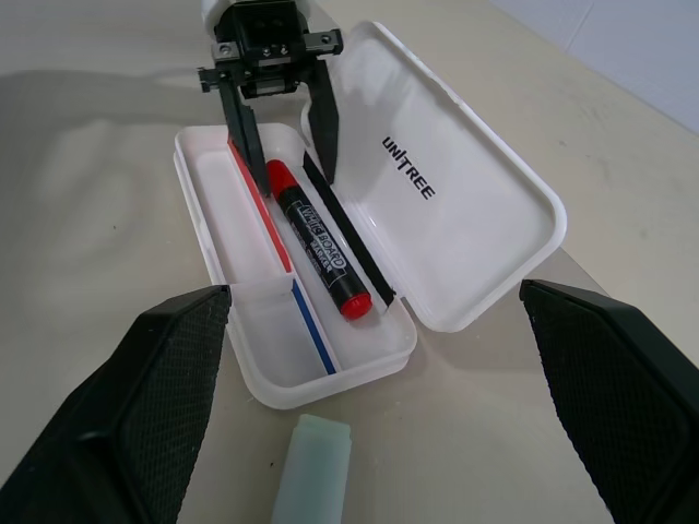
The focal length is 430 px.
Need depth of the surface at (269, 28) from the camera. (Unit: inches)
9.0 in
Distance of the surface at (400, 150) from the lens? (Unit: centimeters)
25.8 cm
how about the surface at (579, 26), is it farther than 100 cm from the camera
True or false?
false
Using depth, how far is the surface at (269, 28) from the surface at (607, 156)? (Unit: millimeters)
374 mm
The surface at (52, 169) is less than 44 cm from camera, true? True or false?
true
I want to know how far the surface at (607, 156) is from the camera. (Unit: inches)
17.2 in
